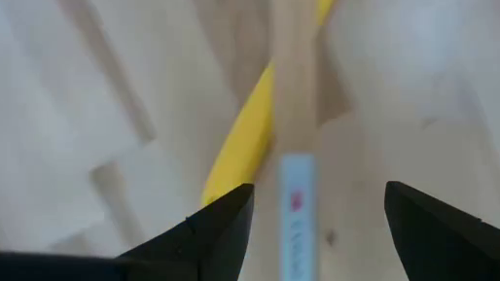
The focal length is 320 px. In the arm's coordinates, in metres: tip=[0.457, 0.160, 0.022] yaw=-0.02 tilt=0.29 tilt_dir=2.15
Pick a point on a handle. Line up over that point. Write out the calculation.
Handle: pixel (293, 148)
Where the gripper would land: (326, 172)
Gap right in the image ≈ -0.013 m
Gap up in the image ≈ 0.013 m
Image right, in the arm's axes = (cos(yaw), sin(yaw)) = (cos(-0.02), sin(-0.02)) = (1.000, -0.020)
Image up, in the arm's axes = (-sin(yaw), cos(yaw)) = (0.020, 1.000)
Move = gap right × image right + gap up × image up = -0.013 × (1.000, -0.020) + 0.013 × (0.020, 1.000) = (-0.013, 0.013) m
New position = tip + move = (0.457, 0.160) + (-0.013, 0.013) = (0.444, 0.173) m
Distance to move = √((-0.013)² + 0.013²) = 0.018 m
Lined up already (within 0.02 m)? 0.018 < 0.02, so yes
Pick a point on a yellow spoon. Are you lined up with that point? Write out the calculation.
Yellow spoon: pixel (239, 138)
Where the gripper would land: (326, 172)
Gap right in the image ≈ -0.037 m
Gap up in the image ≈ 0.015 m
Image right, in the arm's axes = (cos(yaw), sin(yaw)) = (cos(-0.02), sin(-0.02)) = (1.000, -0.020)
Image up, in the arm's axes = (-sin(yaw), cos(yaw)) = (0.020, 1.000)
Move = gap right × image right + gap up × image up = -0.037 × (1.000, -0.020) + 0.015 × (0.020, 1.000) = (-0.037, 0.016) m
New position = tip + move = (0.457, 0.160) + (-0.037, 0.016) = (0.420, 0.176) m
Distance to move = √((-0.037)² + 0.016²) = 0.040 m
Lined up (within 0.02 m)? 0.040 ≥ 0.02, so no
